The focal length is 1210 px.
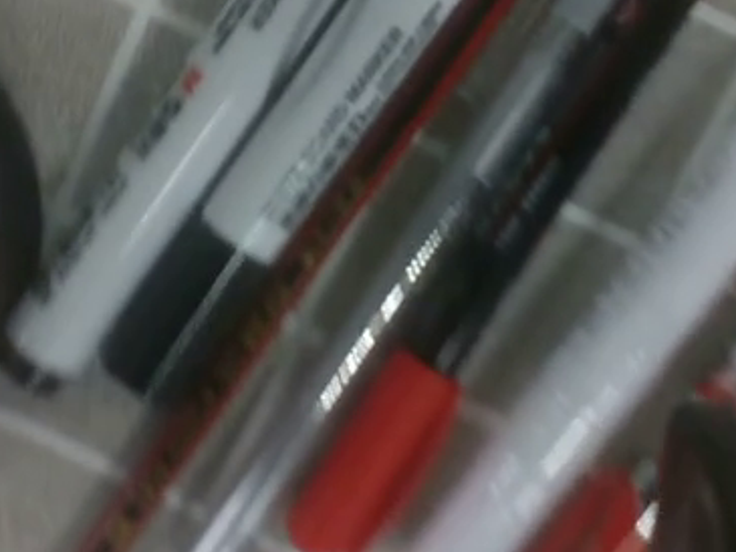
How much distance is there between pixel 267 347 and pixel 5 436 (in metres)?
0.052

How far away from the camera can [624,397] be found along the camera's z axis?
208 mm

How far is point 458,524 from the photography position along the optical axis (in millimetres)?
215

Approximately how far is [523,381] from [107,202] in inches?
3.19

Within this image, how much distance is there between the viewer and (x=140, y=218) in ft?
0.660

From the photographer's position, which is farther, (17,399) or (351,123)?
(17,399)

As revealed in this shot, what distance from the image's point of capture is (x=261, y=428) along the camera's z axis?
0.223 meters

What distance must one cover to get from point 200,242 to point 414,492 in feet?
0.204

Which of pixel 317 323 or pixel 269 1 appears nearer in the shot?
pixel 269 1

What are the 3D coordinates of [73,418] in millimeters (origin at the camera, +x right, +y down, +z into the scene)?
(-54, 26, 222)

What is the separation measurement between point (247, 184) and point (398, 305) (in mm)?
35

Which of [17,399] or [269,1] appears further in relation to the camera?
[17,399]

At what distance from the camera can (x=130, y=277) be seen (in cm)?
20.3

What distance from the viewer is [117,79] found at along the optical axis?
0.214 metres

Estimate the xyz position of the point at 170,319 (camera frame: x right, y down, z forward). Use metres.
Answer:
(-0.034, 0.007, 0.207)

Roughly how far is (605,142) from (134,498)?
0.104m

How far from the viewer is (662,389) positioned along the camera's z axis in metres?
0.220

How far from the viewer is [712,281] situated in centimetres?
20.5

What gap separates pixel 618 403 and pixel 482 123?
0.172 feet

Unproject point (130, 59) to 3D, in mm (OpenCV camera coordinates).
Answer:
(-42, -39, 214)

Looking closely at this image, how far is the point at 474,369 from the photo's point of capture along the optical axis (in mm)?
223
